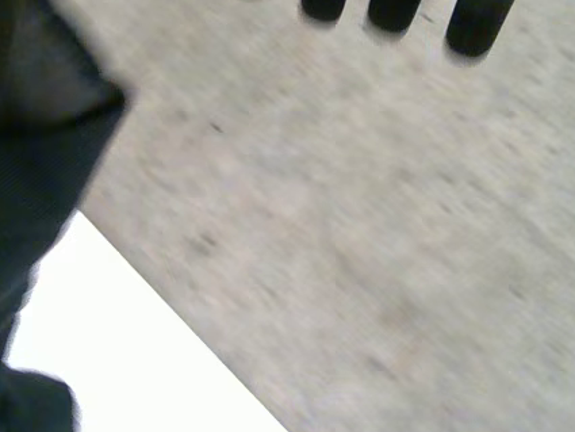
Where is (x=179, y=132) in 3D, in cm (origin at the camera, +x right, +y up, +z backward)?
(-11.6, 9.0, -55.7)

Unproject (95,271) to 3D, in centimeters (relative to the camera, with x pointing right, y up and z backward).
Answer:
(-18.3, -5.3, -49.9)

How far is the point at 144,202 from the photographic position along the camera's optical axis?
1.842 ft

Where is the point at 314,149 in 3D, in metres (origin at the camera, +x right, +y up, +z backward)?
(0.027, 0.068, -0.540)

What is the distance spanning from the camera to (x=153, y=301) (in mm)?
536

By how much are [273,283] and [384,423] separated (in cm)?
16.7

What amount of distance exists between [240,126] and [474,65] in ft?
0.781

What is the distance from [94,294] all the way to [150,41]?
0.278 metres

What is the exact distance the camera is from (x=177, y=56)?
558mm

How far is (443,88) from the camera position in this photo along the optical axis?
52.6 cm

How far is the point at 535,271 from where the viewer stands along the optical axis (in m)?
0.516

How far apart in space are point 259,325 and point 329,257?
0.098 meters

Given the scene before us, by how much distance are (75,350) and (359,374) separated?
10.55 inches

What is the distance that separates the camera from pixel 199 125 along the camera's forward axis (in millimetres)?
555

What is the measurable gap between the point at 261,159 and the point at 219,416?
0.246 metres

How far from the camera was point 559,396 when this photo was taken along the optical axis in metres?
0.513

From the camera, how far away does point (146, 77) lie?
1.844ft

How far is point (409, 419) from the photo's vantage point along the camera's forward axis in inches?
20.84
